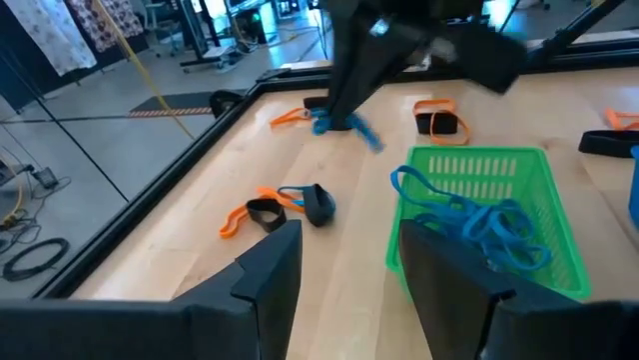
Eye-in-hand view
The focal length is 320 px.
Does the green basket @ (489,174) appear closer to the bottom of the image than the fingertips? No.
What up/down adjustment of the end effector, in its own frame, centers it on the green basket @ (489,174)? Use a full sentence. The up/down move of the end effector in its own frame that lines it up with the green basket @ (489,174) is 38 mm down.
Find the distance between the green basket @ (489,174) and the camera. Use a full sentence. Looking through the camera, the green basket is about 297 mm away.
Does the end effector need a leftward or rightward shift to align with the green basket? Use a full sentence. The lateral correction needed for the green basket is to the right.
